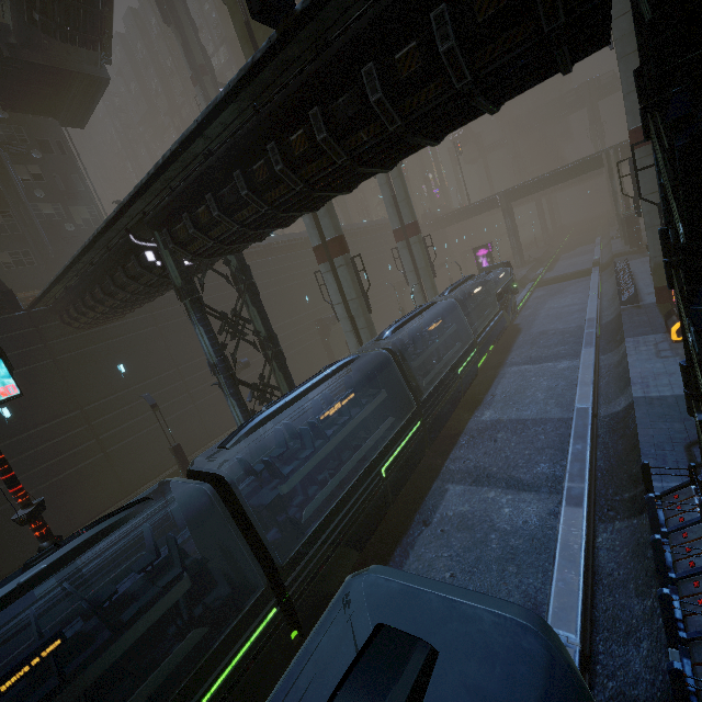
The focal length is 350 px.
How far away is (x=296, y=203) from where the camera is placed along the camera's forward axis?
31.0 ft

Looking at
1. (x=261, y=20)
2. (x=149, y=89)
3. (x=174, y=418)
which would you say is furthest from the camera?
(x=149, y=89)

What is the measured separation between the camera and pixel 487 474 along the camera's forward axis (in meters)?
13.8

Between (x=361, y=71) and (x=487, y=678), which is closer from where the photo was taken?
(x=487, y=678)

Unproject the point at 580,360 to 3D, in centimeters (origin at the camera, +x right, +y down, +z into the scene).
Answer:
(1231, 50, 1880)

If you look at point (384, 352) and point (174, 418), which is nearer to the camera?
point (384, 352)

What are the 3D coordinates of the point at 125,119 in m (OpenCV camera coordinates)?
(-46.48, -47.84, 72.38)

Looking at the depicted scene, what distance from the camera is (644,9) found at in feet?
16.8

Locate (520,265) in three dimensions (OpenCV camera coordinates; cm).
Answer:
(2705, -1357, 5603)

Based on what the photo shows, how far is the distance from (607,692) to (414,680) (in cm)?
729

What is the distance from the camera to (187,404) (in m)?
24.8

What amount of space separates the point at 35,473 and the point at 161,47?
71456 mm

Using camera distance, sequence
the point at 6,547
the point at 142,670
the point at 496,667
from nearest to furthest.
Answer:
1. the point at 496,667
2. the point at 142,670
3. the point at 6,547

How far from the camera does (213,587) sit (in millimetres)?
9500

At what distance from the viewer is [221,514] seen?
25.3 ft

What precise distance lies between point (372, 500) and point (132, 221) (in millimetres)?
12405

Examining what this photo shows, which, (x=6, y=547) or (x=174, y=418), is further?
(x=174, y=418)

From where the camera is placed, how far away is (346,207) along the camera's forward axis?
168ft

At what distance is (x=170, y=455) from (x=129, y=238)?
16.5m

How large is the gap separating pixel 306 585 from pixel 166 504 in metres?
13.2

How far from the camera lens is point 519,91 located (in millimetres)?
7031

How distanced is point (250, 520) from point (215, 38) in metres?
69.2

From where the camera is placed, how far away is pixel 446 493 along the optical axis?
44.6ft
